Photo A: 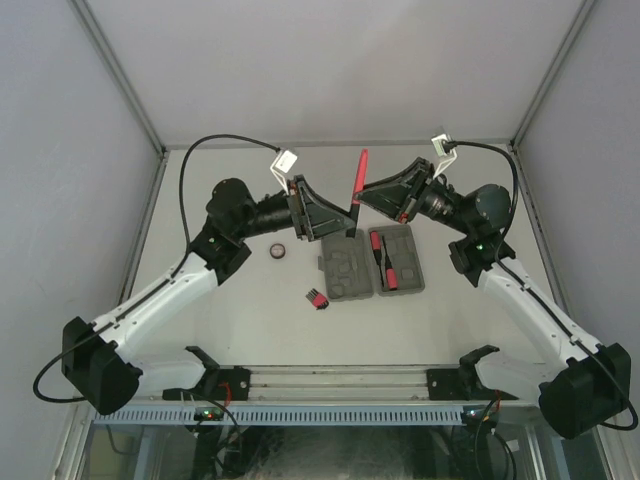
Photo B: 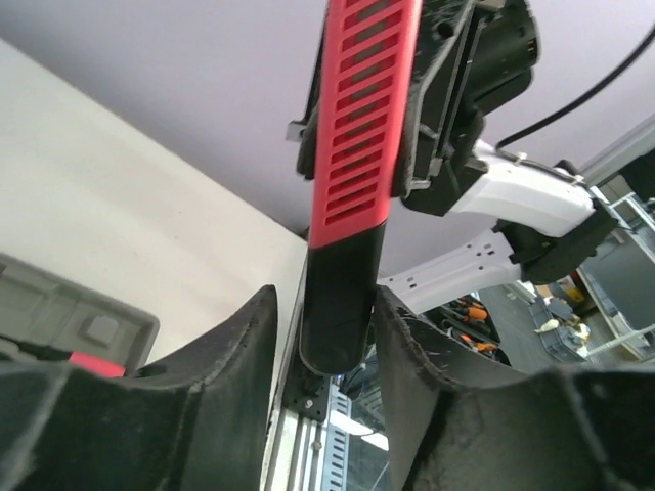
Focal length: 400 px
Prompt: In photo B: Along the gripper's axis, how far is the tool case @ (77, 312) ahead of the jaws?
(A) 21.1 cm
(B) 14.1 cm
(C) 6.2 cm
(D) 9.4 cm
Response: (B)

